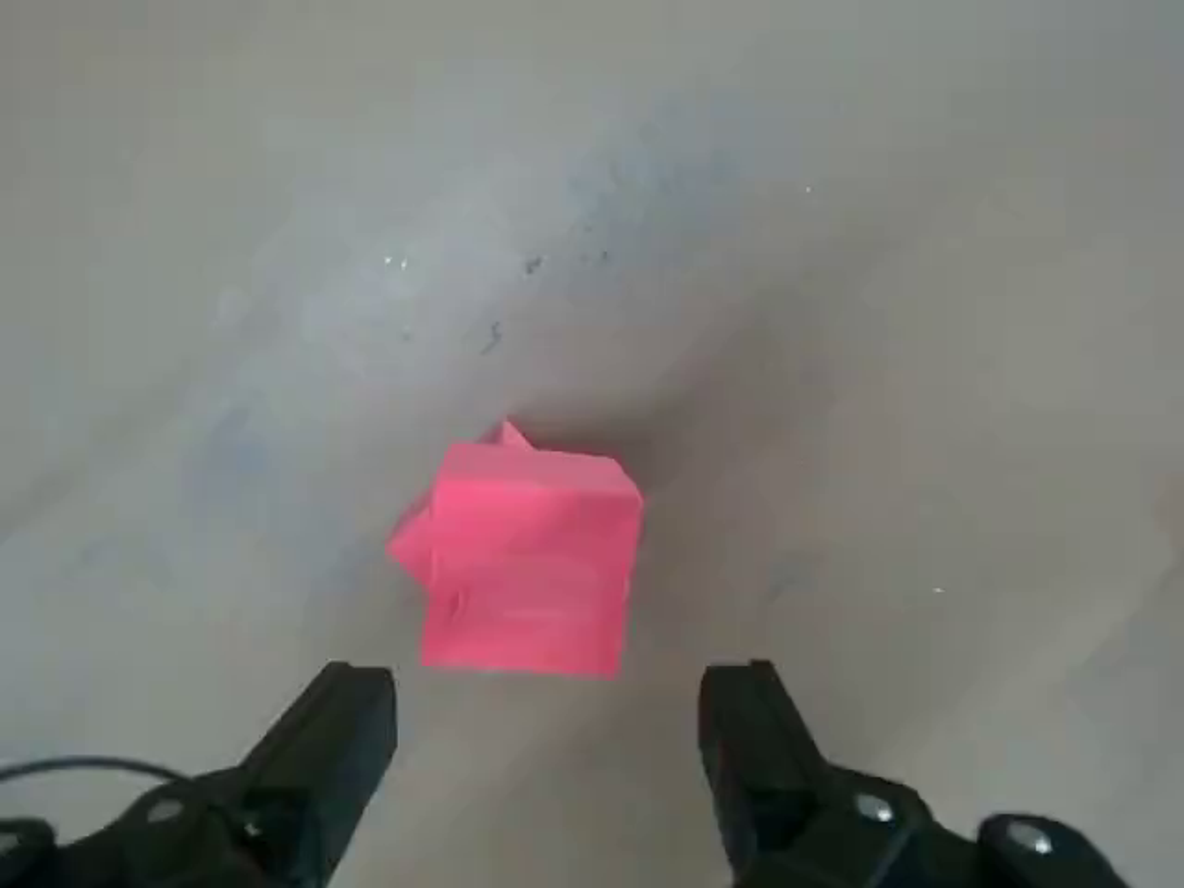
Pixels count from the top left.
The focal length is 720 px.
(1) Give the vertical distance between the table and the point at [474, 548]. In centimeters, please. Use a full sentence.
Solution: The point at [474, 548] is 11.9 cm above the table.
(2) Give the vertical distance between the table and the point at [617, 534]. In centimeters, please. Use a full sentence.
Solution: The point at [617, 534] is 11.8 cm above the table.
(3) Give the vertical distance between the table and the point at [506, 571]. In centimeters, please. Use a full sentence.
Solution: Relative to the table, the height of the point at [506, 571] is 11.9 cm.
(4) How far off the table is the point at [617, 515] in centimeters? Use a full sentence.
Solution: Measured up from the table, the point at [617, 515] is at 11.8 cm.
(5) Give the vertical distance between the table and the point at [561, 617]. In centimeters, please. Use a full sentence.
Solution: Measured up from the table, the point at [561, 617] is at 11.9 cm.
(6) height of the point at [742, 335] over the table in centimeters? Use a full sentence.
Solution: Relative to the table, the height of the point at [742, 335] is 0.0 cm.
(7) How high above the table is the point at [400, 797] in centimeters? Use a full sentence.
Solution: Measured up from the table, the point at [400, 797] is at 0.0 cm.
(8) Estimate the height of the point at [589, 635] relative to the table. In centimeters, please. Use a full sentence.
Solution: Relative to the table, the height of the point at [589, 635] is 12.0 cm.
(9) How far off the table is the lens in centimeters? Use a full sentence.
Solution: The lens's height over the table is 32.6 cm.
